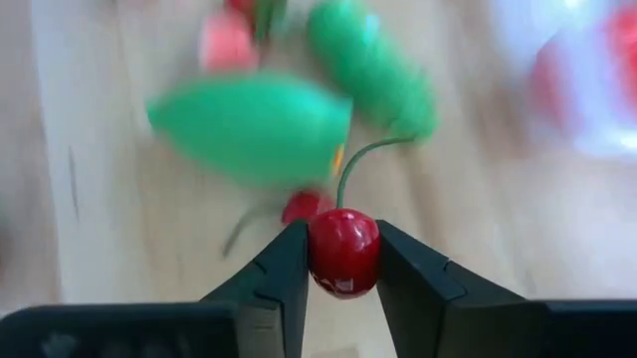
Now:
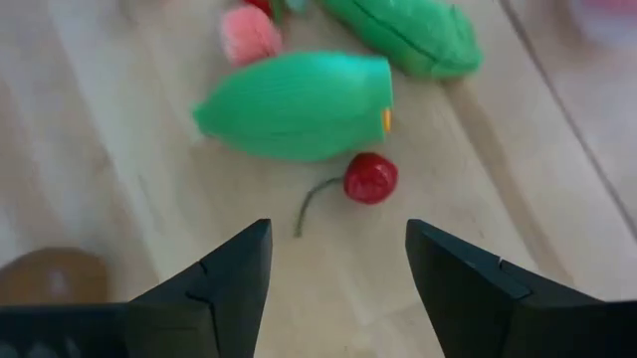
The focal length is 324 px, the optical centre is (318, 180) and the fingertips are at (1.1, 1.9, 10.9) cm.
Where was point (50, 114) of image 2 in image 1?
out of view
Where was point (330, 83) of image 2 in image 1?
[290, 112]
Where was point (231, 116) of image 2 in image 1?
[186, 122]
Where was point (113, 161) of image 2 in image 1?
[46, 134]
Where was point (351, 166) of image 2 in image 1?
[293, 199]
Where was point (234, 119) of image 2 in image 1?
[185, 126]
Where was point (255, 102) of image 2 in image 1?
[211, 114]
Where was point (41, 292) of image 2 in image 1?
out of view
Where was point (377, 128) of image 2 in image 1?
[327, 162]
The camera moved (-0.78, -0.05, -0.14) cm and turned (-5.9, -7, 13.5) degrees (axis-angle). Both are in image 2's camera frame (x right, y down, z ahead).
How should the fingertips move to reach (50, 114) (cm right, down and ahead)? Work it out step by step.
In image 1: out of view, so can't triangulate
Depth by eye ≈ 18.5 cm
Right of the camera ≈ -15.5 cm
Down from the camera ≈ -3.8 cm
From the fingertips = (right, down, depth) − fingertips = (-15.5, -3.8, 18.5) − (1.1, 1.9, 10.9) = (-16.6, -5.7, 7.6) cm
Would closing now pinch that exact spot? no
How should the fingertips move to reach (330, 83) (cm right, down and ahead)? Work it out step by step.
In image 1: (290, 112)
Lens distortion: small
With the camera's turn undone = (290, 112) rotated by (5.9, 7, -13.5) degrees = (310, 81)
Disparity in x = 310 − 330 = -20 px
Pixels from centre = 310 − 318 = -8 px
Depth = (focal length × move right − pixels from centre × move ahead) ÷ disparity = (324 × (-0.78) − (-8) × (-0.14)) ÷ (-20) = (-252.72 − 1.12) ÷ (-20) = -253.84 ÷ (-20) = 12.7 cm
Right of the camera = (x − centre x) × depth ÷ focal length = (330 − 318) × 12.7 ÷ 324 = 0.5 cm
Down from the camera = (y − centre y) × depth ÷ focal length = (83 − 180) × 12.7 ÷ 324 = -3.8 cm
From the fingertips = (right, down, depth) − fingertips = (0.5, -3.8, 12.7) − (1.1, 1.9, 10.9) = (-0.6, -5.7, 1.8) cm
Would closing now pinch that exact spot? no
